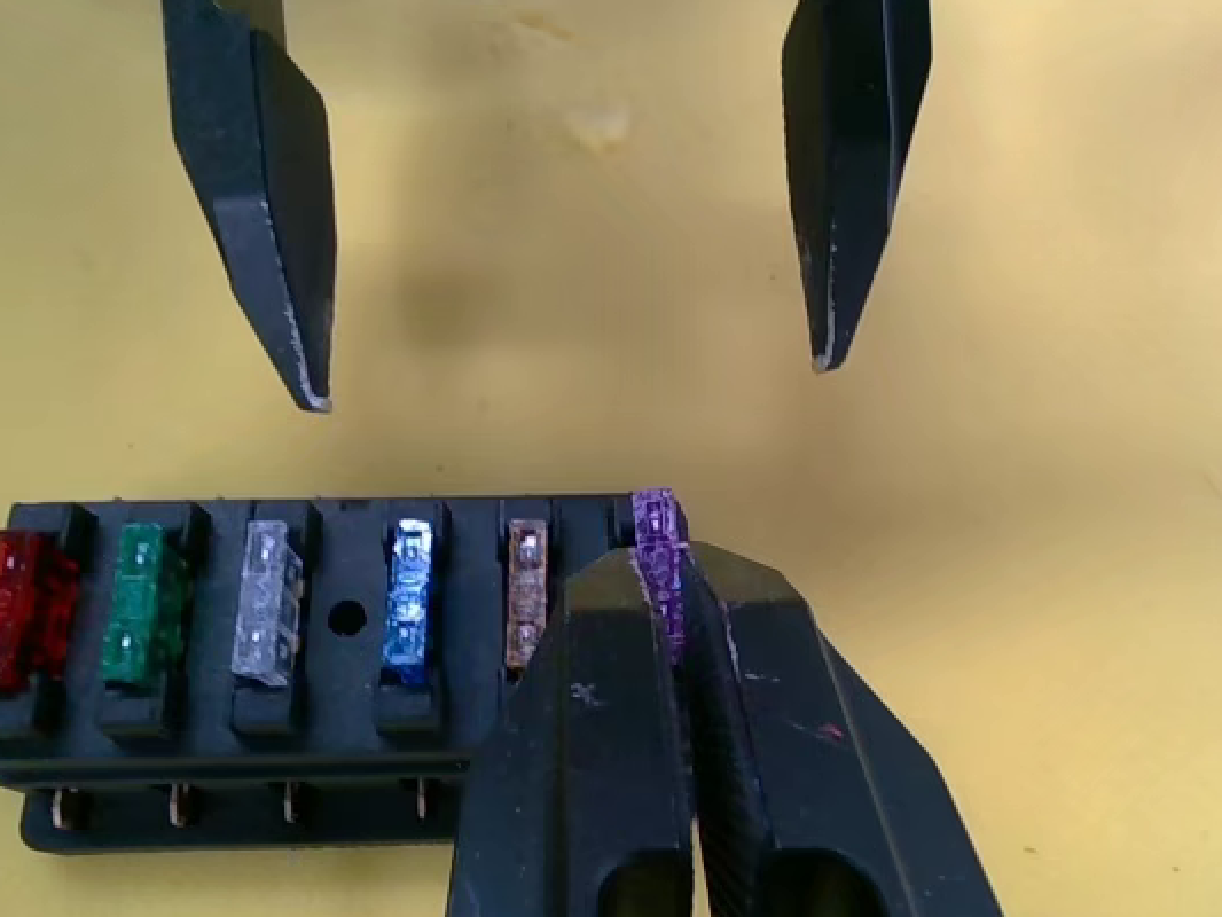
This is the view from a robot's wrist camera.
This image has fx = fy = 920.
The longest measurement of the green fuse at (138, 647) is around 1.9 cm.
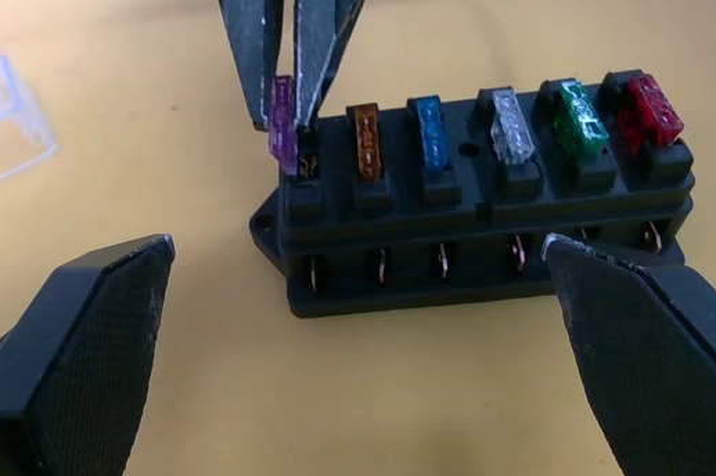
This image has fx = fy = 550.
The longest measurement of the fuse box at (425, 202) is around 10.0 cm.
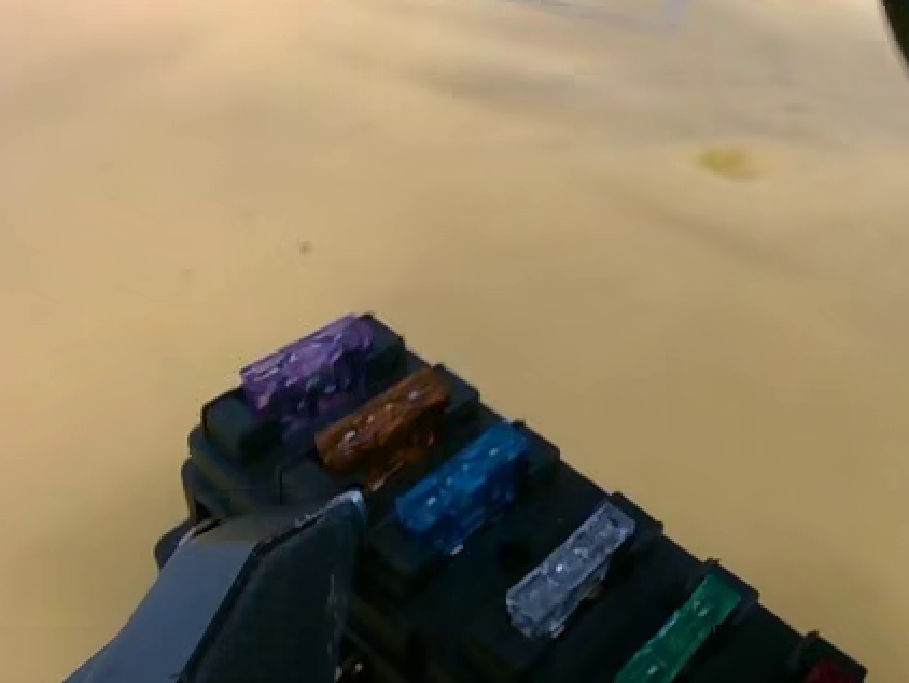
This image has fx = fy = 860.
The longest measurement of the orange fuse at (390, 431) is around 2.0 cm.
